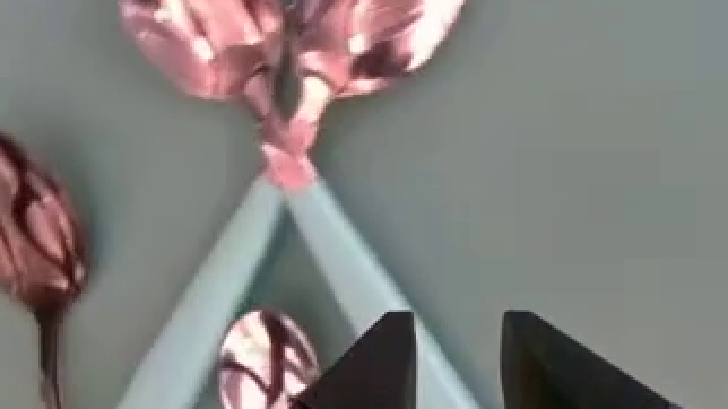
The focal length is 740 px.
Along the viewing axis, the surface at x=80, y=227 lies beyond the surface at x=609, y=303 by 37 millimetres.
